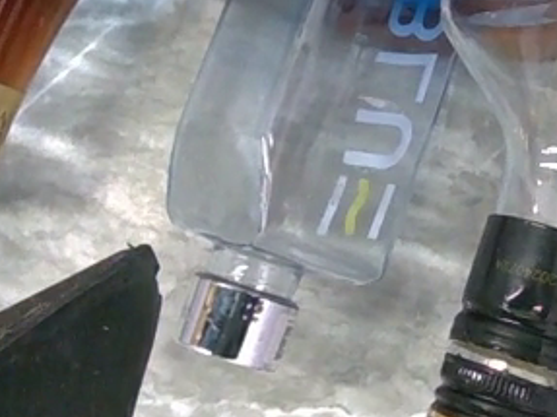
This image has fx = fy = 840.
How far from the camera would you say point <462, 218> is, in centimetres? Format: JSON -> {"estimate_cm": 33.2}
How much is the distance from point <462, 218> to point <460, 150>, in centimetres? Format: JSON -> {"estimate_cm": 2.8}
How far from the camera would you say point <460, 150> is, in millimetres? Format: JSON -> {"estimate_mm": 336}
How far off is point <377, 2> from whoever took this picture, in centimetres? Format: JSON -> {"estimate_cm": 29.0}
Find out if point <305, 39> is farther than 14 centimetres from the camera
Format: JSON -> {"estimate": true}
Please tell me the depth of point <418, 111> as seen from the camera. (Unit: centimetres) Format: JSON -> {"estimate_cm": 28.3}
